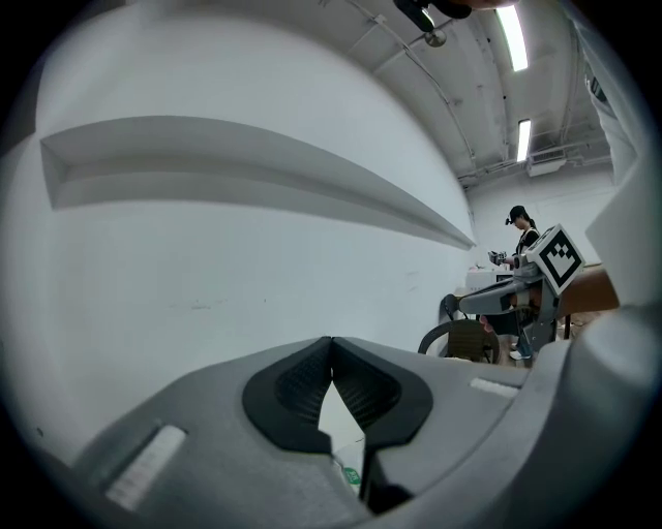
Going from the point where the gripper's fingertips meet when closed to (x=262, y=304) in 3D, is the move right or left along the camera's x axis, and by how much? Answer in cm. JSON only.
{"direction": "left", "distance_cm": 21.2}

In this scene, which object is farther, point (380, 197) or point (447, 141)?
point (447, 141)

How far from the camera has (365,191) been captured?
28.33 inches

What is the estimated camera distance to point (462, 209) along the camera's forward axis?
223.8cm

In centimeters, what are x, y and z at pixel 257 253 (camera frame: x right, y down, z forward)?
(-22.2, -2.6, 44.5)

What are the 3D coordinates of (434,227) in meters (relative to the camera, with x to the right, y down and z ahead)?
(1.075, -0.355, 1.418)

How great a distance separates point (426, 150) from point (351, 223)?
5.089 feet

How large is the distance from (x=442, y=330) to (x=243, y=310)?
132.4 centimetres

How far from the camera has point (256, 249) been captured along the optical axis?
44.4 centimetres

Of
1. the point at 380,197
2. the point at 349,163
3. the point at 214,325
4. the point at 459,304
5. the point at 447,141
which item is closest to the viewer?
the point at 459,304

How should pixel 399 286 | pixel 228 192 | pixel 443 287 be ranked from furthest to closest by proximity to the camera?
pixel 443 287, pixel 399 286, pixel 228 192

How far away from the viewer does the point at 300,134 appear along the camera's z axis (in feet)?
1.251

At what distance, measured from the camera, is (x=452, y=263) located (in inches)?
67.30

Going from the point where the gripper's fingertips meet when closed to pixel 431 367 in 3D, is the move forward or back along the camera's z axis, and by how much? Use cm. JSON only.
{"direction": "back", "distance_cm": 5.7}

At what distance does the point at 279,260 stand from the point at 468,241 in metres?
3.442

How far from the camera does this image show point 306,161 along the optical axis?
18.83 inches

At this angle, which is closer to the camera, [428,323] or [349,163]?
[349,163]

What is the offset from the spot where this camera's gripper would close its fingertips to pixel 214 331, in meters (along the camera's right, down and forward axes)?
(-0.324, 0.136, 0.238)

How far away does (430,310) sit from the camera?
3.728ft

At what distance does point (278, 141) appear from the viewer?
36.8cm

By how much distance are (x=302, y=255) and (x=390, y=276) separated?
522 mm

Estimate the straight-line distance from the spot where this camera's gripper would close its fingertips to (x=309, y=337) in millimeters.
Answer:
457

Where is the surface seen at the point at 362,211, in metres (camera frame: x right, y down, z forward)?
(0.158, -0.254, 0.747)

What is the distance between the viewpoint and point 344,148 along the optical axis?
0.486m

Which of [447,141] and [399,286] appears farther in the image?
[447,141]

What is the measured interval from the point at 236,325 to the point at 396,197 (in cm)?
92.1

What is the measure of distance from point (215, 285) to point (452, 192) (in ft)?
8.879
